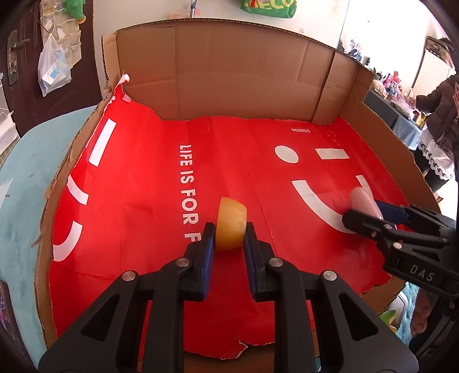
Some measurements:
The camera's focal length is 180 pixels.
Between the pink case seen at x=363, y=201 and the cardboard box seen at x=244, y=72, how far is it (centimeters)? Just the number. 19.6
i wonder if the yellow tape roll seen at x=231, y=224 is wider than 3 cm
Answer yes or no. no
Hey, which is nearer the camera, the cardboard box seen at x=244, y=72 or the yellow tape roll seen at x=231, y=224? yellow tape roll
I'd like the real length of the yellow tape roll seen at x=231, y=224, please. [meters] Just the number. 0.033
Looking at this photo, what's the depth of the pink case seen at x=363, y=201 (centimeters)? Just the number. 13.0
